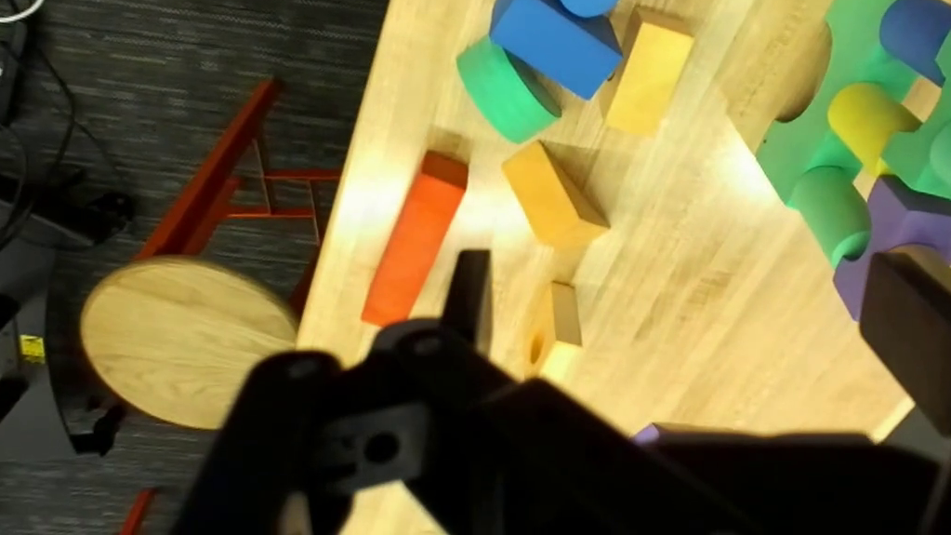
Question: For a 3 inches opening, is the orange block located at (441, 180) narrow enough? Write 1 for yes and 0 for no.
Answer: 1

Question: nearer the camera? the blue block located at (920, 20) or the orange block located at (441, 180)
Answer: the blue block

